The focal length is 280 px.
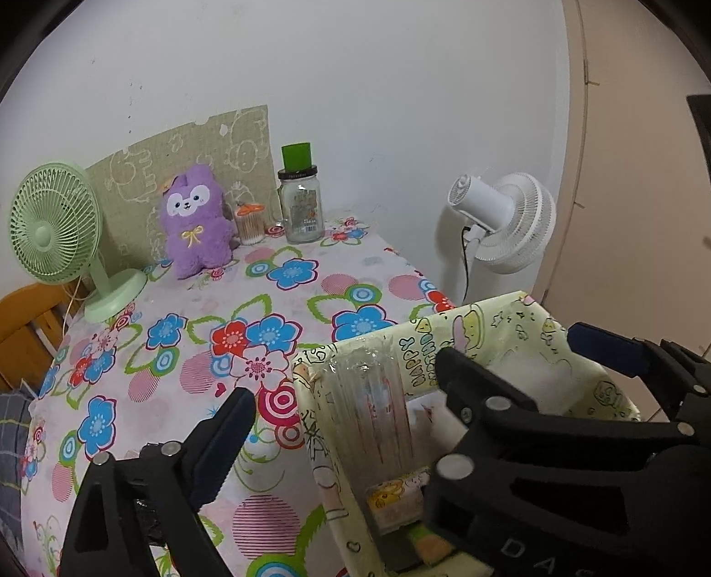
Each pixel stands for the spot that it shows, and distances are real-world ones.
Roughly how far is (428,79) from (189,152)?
0.585 m

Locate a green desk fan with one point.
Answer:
(57, 227)

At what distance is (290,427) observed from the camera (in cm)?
22.4

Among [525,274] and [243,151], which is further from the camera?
[525,274]

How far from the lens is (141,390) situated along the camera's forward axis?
0.826 feet

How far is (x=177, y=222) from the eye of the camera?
1.418ft

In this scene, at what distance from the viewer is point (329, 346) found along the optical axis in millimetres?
170

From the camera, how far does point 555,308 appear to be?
1.033m

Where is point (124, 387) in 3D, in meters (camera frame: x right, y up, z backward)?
(-0.299, -0.118, -0.253)

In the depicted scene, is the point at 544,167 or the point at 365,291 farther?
the point at 544,167

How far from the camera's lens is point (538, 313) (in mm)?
190

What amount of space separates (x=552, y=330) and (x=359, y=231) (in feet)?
1.416

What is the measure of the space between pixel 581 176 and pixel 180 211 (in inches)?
48.96

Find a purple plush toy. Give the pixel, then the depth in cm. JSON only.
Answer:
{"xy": [196, 218], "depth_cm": 44.1}

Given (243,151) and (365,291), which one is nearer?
(365,291)

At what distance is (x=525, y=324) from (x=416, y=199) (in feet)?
1.950

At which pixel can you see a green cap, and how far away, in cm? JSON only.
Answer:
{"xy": [297, 157], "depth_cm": 44.8}

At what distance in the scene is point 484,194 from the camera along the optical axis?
591mm

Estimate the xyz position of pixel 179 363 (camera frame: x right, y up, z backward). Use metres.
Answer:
(-0.218, -0.088, -0.289)

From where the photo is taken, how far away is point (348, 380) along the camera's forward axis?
0.557 ft

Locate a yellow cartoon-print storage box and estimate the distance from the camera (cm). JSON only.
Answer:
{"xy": [454, 332], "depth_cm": 19.7}

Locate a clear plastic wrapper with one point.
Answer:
(372,405)

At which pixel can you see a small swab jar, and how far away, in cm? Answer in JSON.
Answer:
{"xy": [251, 225], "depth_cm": 52.7}
